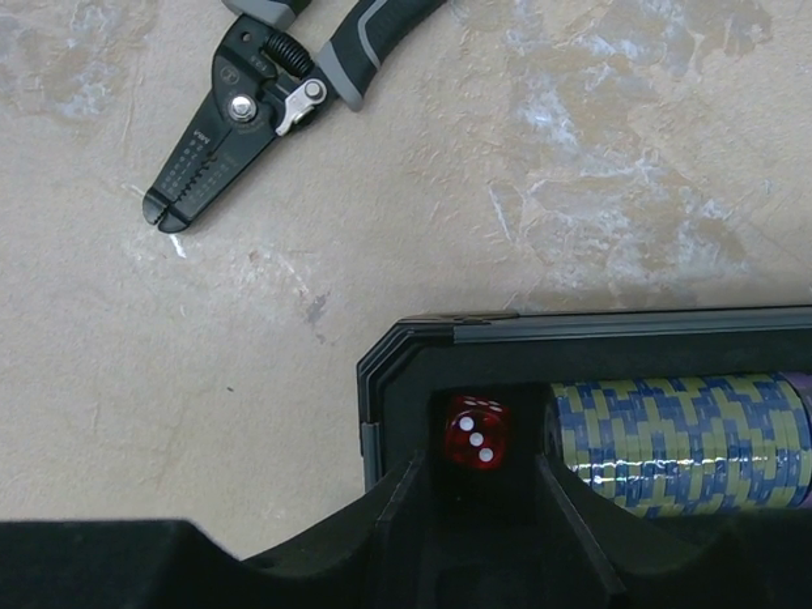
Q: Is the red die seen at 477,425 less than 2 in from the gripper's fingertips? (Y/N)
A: Y
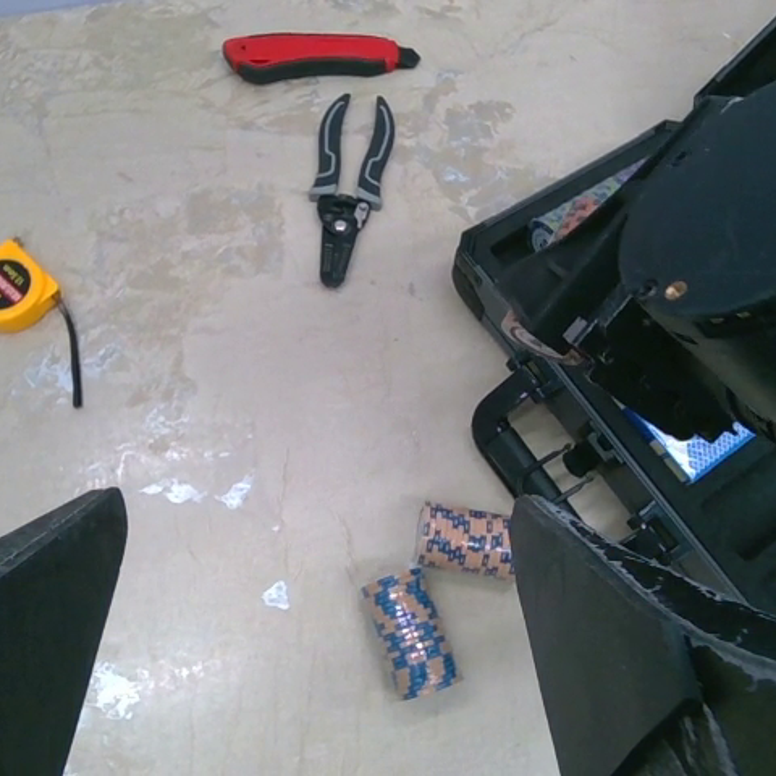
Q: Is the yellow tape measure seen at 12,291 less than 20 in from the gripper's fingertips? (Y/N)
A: Y
